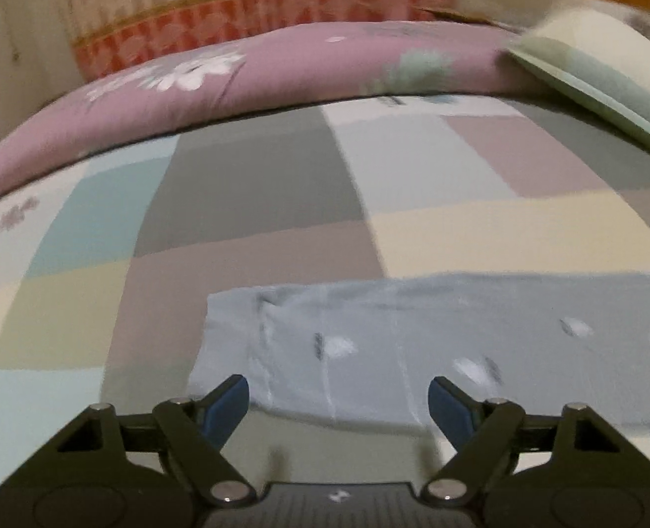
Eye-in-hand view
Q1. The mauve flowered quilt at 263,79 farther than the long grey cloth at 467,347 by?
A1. 0.315 meters.

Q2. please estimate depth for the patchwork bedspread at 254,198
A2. 0.389 meters.

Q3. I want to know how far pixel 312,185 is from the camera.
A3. 0.395 meters.

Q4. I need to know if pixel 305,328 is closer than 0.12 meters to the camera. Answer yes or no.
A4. No.

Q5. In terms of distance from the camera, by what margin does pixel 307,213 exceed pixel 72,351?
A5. 0.099 meters.

